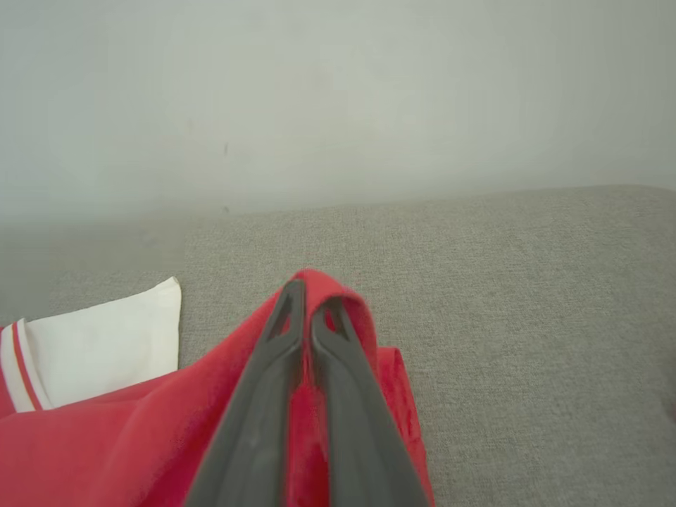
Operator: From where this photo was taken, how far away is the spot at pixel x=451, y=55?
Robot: Around 37.5 cm.
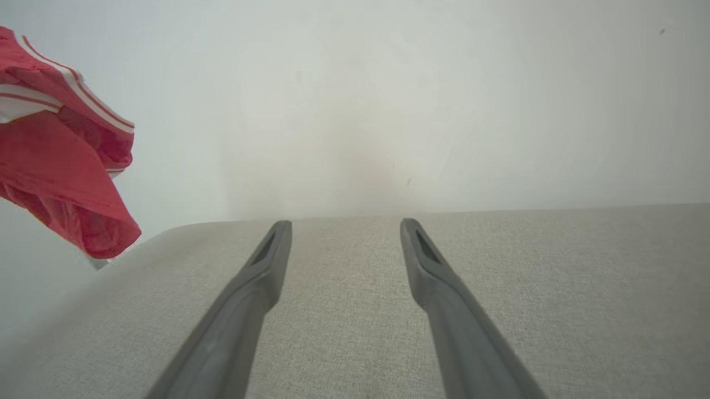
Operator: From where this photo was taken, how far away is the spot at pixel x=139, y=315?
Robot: Around 31.9 cm.
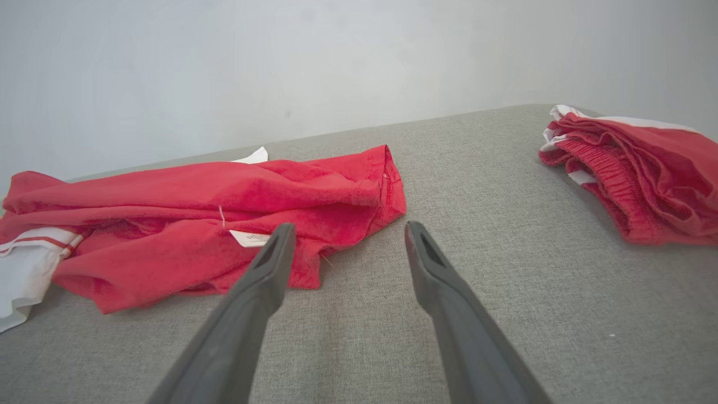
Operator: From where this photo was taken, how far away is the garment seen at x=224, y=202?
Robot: Around 19.4 cm.
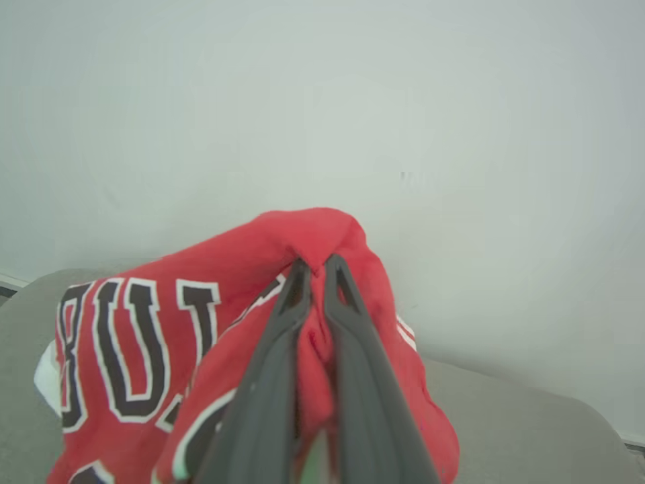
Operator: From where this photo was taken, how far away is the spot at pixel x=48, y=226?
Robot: Around 49.5 cm.
